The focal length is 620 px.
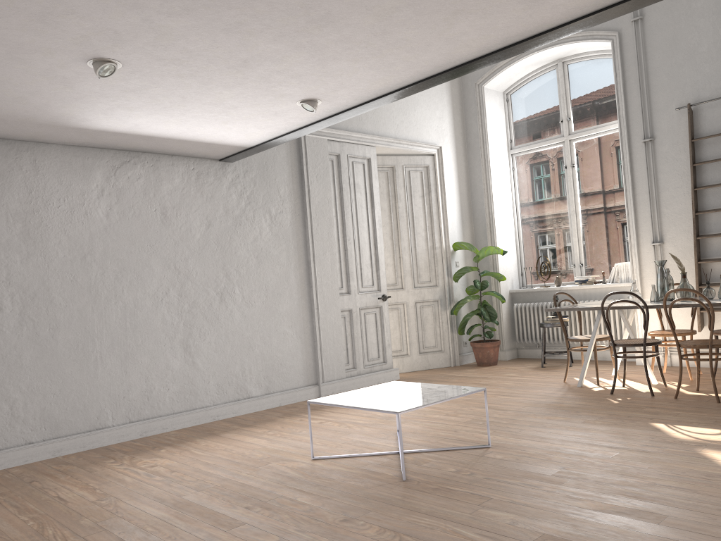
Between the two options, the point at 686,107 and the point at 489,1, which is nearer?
the point at 489,1

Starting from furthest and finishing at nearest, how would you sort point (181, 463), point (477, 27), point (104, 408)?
1. point (104, 408)
2. point (181, 463)
3. point (477, 27)

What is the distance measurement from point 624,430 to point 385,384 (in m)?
1.68

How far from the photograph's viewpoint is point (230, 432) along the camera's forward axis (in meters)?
5.25

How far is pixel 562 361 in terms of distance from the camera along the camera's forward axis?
26.1ft

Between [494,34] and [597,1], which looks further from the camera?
[494,34]

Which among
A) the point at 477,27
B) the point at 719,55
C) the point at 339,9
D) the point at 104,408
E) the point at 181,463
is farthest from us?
the point at 719,55

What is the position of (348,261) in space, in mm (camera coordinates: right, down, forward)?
(-140, -162, 7110)

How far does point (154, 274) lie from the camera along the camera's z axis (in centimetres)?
551

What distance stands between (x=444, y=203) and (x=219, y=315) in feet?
12.1

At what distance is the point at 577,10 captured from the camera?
324cm

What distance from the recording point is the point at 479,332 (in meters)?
8.68

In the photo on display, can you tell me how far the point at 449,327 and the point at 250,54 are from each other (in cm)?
542

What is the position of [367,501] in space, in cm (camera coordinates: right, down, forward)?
(4, 118, 328)

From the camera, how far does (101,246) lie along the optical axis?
5.20m

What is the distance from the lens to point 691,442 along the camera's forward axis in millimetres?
3883

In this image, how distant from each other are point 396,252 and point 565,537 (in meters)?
5.62

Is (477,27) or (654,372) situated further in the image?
(654,372)

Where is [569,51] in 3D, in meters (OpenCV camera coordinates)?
(2.66, -2.84, 7.92)

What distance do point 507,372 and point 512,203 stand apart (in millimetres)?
2658

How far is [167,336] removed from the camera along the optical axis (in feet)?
18.2

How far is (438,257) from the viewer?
824 centimetres

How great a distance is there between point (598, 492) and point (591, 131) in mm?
5857
